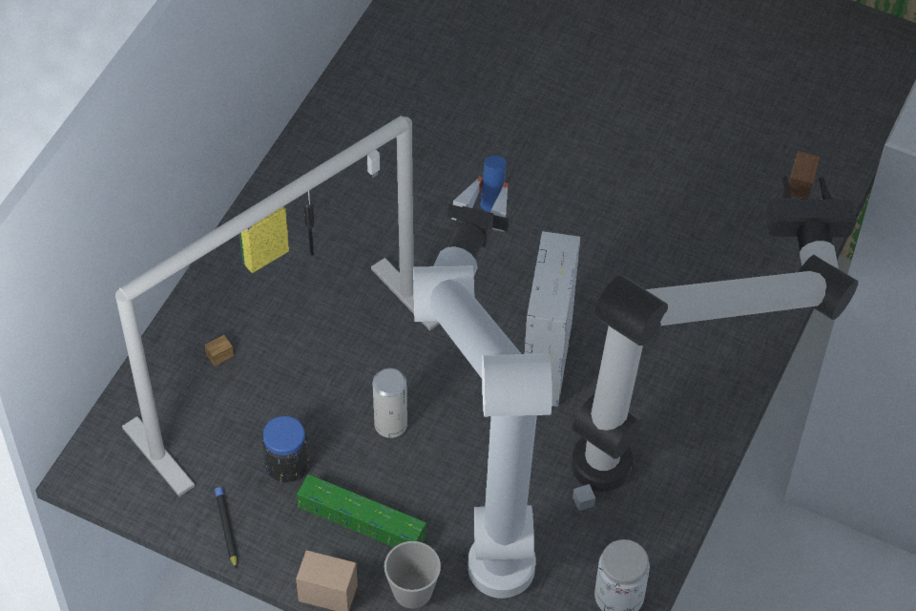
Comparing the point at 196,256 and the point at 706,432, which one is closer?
the point at 196,256

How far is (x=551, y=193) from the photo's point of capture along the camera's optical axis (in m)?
3.678

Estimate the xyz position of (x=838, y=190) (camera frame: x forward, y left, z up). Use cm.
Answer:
(368.8, -66.5, 20.1)

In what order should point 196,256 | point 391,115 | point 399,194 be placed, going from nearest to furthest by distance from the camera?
point 196,256 < point 399,194 < point 391,115

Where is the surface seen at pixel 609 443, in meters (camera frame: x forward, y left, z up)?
(3.229, -0.231, -0.211)

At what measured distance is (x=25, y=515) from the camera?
4.160m

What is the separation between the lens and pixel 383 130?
315.0 centimetres

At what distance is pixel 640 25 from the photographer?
3.900 m

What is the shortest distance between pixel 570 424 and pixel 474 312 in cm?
58.7

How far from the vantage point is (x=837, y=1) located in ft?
12.920

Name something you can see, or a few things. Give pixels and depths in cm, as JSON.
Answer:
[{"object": "box", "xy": [359, 513], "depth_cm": 326.8}, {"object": "block", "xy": [802, 175], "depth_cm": 339.5}]

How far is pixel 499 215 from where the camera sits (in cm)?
314.8

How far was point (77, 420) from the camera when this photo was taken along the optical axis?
339.1 cm

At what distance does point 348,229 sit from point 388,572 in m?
0.695

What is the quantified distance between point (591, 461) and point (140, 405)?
70.7cm

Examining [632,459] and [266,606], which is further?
[266,606]

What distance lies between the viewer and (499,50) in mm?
3862

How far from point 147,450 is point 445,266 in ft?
2.138
